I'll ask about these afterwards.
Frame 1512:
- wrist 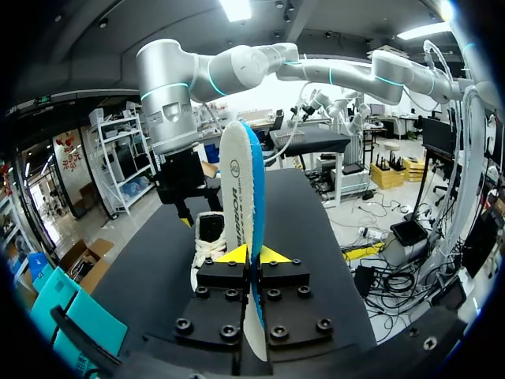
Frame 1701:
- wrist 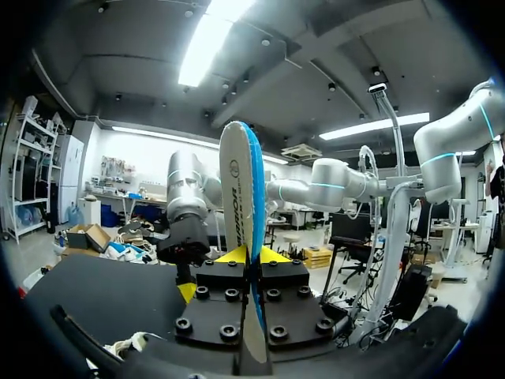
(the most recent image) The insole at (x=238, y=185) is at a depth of 10.5 centimetres.
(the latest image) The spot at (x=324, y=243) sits 371.2 centimetres from the camera.
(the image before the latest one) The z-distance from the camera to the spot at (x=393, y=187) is 169.6 centimetres.
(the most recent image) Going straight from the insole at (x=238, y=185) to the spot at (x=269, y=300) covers 6.9 centimetres.
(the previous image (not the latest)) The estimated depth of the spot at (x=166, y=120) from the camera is 24.3 centimetres.
